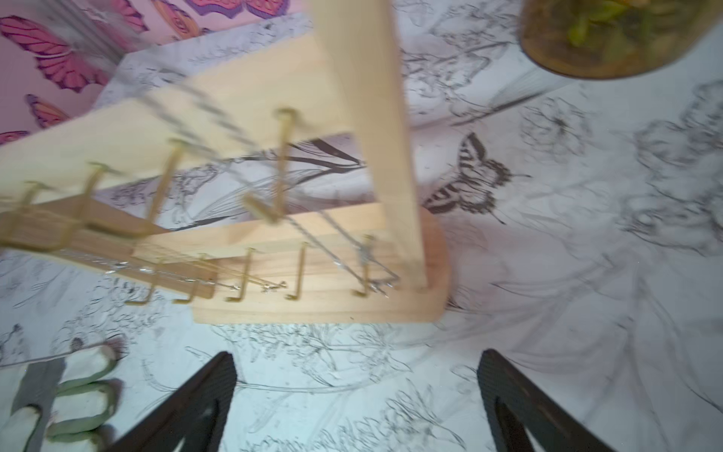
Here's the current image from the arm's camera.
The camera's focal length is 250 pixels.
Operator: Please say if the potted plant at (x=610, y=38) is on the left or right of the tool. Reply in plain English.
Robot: Relative to the end effector, the potted plant at (x=610, y=38) falls on the right.
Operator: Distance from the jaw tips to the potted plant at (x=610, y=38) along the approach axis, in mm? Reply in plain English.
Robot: Measured along the approach axis, the fingertips are short of the potted plant at (x=610, y=38) by 176 mm.
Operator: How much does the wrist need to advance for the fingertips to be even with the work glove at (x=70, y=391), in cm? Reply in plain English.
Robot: To be level with the work glove at (x=70, y=391), the gripper must still advance 10.2 cm.
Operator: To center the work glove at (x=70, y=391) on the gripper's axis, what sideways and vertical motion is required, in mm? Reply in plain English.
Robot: In the end effector's frame, pointing the fingers straight at the work glove at (x=70, y=391) calls for a shift of 306 mm to the left and 186 mm down.
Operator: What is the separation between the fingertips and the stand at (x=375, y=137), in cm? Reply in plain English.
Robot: The distance separating the stand at (x=375, y=137) from the fingertips is 7.7 cm.
